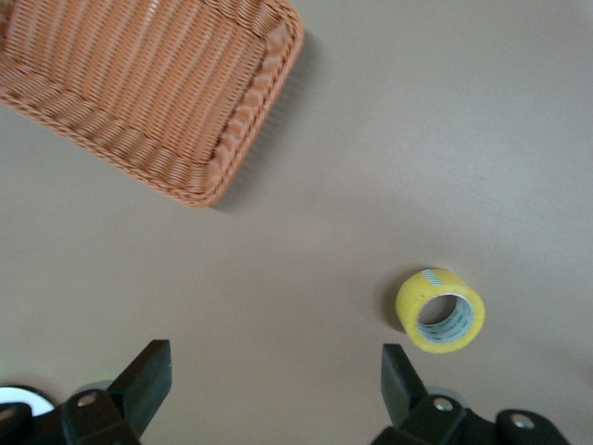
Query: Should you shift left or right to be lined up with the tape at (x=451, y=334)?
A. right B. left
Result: A. right
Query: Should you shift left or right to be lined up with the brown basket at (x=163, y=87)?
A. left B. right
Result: A. left
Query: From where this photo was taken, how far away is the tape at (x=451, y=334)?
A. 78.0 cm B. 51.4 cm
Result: B. 51.4 cm
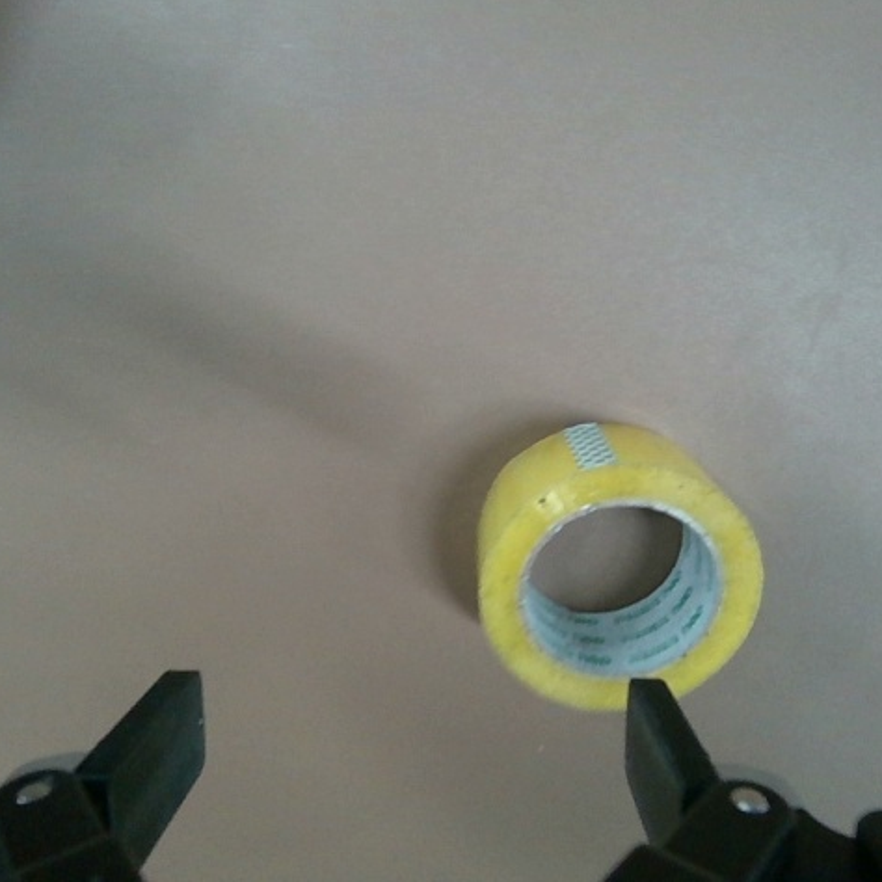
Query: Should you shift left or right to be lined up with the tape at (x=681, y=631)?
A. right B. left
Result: A. right
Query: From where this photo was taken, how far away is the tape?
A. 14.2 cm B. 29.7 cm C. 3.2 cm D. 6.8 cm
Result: B. 29.7 cm
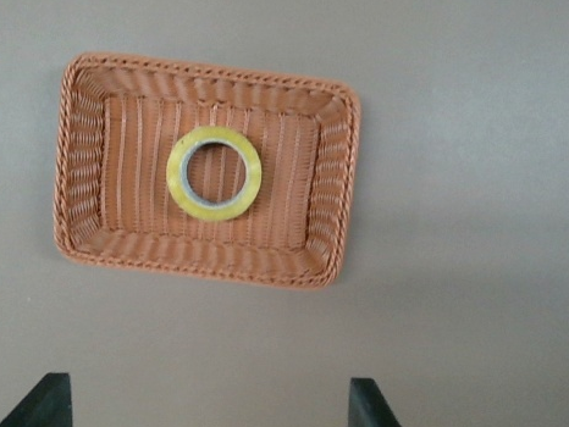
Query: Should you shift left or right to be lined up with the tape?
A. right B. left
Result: B. left
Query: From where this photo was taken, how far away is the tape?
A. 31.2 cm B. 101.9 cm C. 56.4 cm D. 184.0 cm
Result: C. 56.4 cm
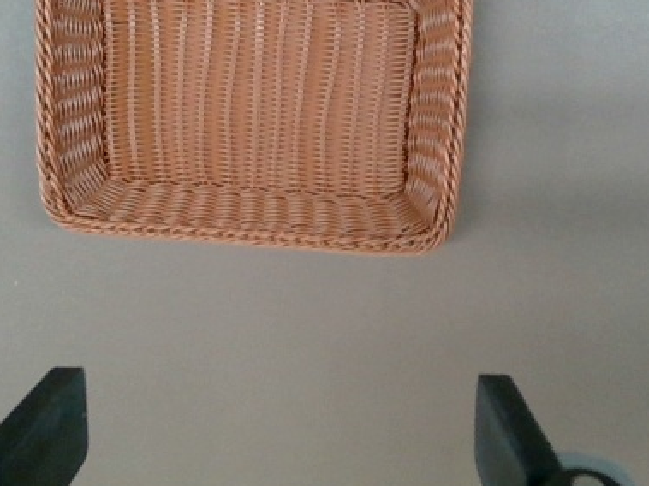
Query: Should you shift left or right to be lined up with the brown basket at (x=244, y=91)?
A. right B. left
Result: B. left
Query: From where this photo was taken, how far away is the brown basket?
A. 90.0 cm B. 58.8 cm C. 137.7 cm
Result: B. 58.8 cm
